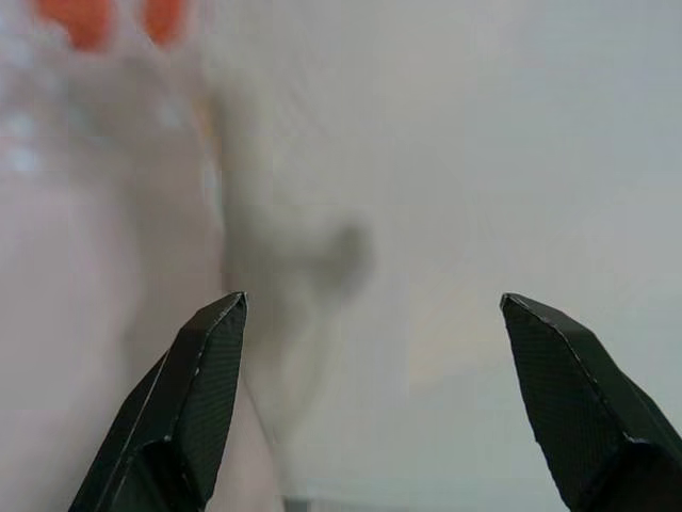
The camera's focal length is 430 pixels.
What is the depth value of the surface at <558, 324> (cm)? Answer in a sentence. The surface at <558, 324> is at a depth of 8.5 centimeters.
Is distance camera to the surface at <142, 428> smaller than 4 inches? yes
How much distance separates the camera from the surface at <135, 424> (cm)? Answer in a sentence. In this image, the depth of the surface at <135, 424> is roughly 6.7 centimeters.
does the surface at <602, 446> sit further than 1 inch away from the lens yes
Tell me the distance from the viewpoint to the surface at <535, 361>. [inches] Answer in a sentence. The distance from the camera to the surface at <535, 361> is 3.7 inches.
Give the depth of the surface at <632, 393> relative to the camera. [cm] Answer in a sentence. The estimated depth of the surface at <632, 393> from the camera is 7.3 centimeters.
